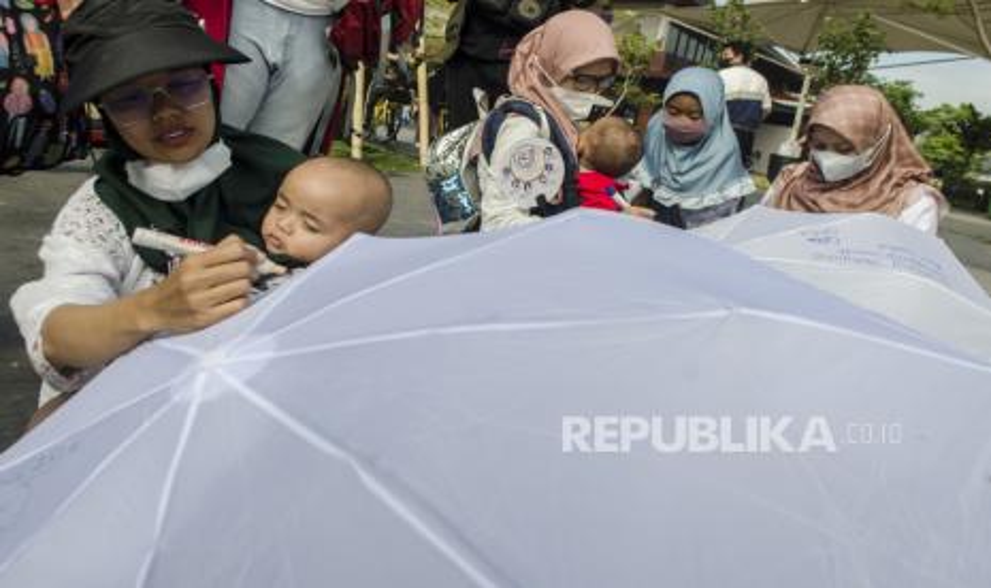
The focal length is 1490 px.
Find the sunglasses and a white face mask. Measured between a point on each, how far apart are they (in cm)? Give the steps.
Sunglasses: pixel (145, 96), depth ≈ 187.9 cm
White face mask: pixel (180, 175), depth ≈ 196.4 cm
Offset across the image ≈ 9.6 cm
Depth offset = 196.4 − 187.9 = 8.5 cm
Distance = √(offset across the image² + depth offset²) = √(9.6² + 8.5²) = 12.8 cm
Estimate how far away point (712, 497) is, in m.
1.307
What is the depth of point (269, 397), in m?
1.332
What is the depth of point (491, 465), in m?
1.301
